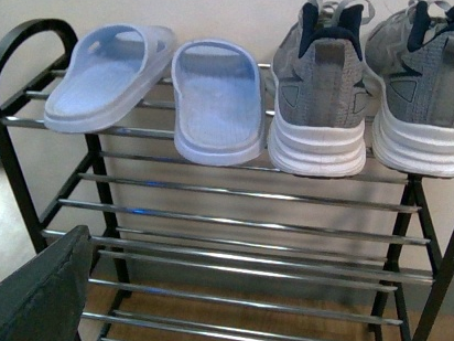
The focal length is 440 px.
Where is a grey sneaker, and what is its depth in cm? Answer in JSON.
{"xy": [422, 60], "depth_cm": 31.5}
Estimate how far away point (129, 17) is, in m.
0.556
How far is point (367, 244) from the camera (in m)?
0.751
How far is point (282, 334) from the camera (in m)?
0.788
